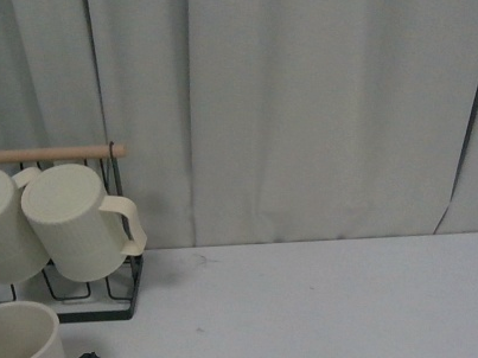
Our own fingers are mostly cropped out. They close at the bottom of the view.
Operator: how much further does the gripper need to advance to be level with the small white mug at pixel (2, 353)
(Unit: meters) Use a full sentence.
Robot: Ignoring sideways offset, the small white mug at pixel (2, 353) is ahead of the fingertips along the tool axis by 0.239 m.
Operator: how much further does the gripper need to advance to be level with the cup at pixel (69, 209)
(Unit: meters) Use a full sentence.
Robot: Ignoring sideways offset, the cup at pixel (69, 209) is ahead of the fingertips along the tool axis by 0.305 m.
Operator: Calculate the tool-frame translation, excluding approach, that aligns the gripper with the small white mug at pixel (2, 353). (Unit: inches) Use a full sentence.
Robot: The sideways and vertical offset from the gripper's axis to the small white mug at pixel (2, 353) is 8.5 in left and 8.7 in down.
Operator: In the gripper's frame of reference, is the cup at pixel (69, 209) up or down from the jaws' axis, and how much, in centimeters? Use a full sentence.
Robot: The gripper's vertical error to the cup at pixel (69, 209), expressed in its own frame, is 10.9 cm down.
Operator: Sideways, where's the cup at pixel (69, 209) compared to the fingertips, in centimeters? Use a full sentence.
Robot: The lateral offset of the cup at pixel (69, 209) from the gripper fingertips is 15.6 cm left.
